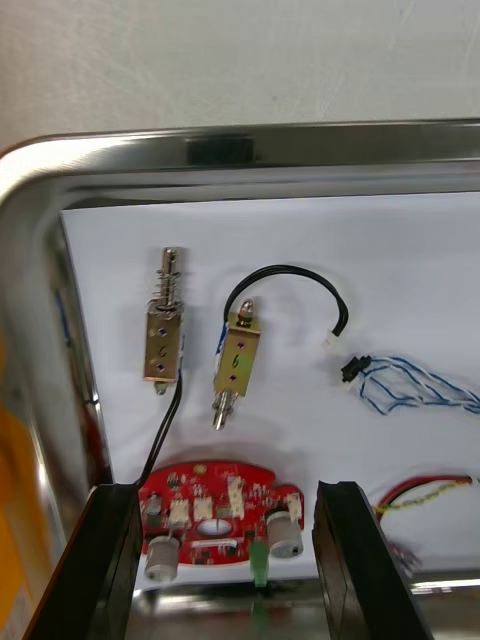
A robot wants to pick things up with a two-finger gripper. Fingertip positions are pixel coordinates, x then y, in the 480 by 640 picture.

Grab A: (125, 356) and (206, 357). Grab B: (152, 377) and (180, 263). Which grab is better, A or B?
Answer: A

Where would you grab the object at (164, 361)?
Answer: [[122, 307], [212, 318]]

